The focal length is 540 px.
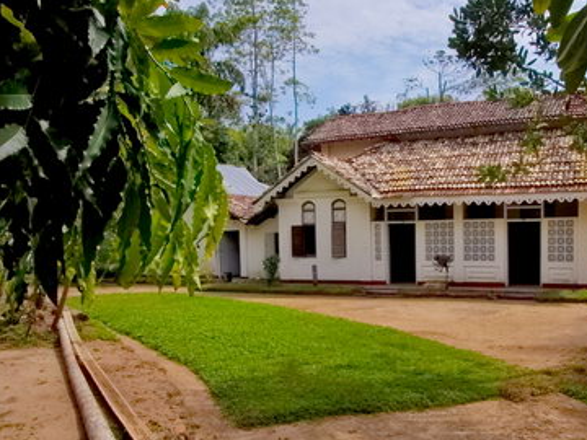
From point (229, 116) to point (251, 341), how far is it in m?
24.4

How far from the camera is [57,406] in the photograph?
20.0ft

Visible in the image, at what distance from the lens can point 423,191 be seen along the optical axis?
51.9ft

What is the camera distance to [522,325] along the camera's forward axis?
31.6 feet

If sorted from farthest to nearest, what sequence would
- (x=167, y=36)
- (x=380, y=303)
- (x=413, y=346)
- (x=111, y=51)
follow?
(x=380, y=303) → (x=413, y=346) → (x=167, y=36) → (x=111, y=51)

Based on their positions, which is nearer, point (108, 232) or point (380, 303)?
point (108, 232)

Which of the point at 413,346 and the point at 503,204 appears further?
the point at 503,204

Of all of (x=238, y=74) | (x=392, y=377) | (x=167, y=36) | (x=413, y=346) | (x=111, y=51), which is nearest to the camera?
(x=111, y=51)

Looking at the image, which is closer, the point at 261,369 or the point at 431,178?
the point at 261,369

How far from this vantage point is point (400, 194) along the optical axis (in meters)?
16.0

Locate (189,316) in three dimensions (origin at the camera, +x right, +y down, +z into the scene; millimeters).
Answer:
(-1995, 1987, 11514)

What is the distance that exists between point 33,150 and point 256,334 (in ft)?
27.7

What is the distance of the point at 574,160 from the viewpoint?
47.1ft

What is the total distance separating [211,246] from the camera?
2.14 metres

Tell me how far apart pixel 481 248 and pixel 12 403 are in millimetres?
12200

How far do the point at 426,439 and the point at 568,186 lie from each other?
1107 cm

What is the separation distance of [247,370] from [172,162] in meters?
5.62

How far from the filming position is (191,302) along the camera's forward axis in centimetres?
1402

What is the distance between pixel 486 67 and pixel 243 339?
7.98 meters

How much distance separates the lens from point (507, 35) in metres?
13.3

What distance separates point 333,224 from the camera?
17.7 meters

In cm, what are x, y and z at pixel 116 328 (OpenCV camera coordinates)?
(-316, 204, 1080)

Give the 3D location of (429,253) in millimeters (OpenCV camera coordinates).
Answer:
(4169, 1020, 15992)
